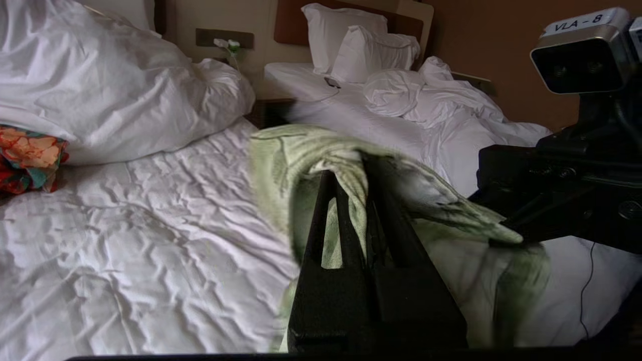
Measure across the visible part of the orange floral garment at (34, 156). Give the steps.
Real size ≈ 13.1 cm
Edge pixels: (34, 132), (34, 190)
Size in the image = 190 − 132 = 58 px
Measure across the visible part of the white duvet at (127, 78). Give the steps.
Real size ≈ 39.4 cm
Edge pixels: (127, 22), (127, 161)
Size in the image = 161 − 22 = 139 px
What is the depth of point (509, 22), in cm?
196.7
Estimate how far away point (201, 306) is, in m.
0.550
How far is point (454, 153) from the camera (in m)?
1.252
